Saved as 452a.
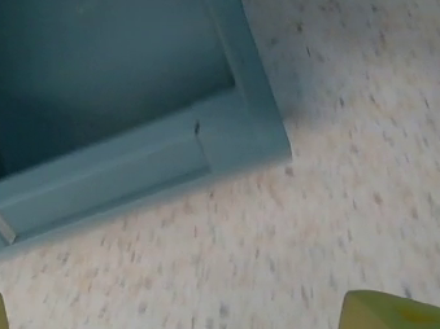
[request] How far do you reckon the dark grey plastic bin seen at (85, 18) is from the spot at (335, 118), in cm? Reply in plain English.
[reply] I'd say 14.2 cm.
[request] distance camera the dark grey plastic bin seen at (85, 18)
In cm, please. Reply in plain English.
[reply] About 26.7 cm.
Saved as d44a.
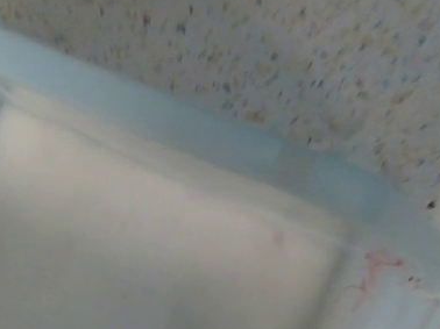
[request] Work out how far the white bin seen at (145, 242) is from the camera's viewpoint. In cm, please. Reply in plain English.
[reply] The depth is 16.9 cm.
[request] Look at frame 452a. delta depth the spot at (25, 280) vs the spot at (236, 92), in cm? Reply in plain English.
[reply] Just about 6.8 cm.
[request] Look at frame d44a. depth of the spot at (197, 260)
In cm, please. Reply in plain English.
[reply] 16.7 cm.
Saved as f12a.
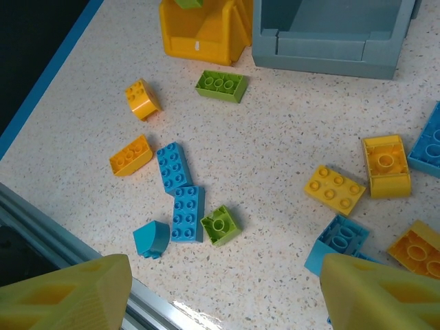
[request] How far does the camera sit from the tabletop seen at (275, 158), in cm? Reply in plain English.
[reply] It's roughly 31.2 cm from the lens.
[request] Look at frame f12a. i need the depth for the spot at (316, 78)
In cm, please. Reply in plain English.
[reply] About 33.0 cm from the camera.
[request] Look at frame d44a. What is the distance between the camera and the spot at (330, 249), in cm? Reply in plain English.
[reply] Its depth is about 16.5 cm.
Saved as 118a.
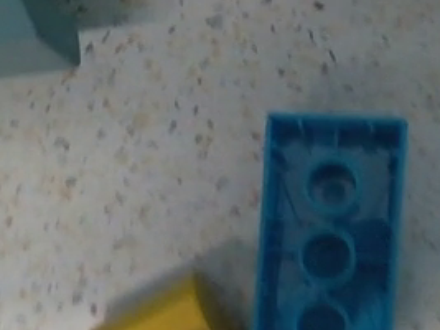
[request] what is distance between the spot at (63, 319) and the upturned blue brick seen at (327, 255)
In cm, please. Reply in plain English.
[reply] ~7.8 cm
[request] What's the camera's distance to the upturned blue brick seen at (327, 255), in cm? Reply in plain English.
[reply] Somewhere near 14.5 cm.
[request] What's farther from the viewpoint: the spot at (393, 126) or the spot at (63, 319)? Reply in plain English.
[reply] The more distant is the spot at (63, 319).
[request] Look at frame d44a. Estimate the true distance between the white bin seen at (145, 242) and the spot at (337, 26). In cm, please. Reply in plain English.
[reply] My estimate is 10.8 cm.
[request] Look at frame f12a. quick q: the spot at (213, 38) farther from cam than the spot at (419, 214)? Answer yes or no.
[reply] Yes.
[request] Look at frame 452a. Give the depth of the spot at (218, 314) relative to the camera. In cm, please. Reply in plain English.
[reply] I'd say 23.4 cm.
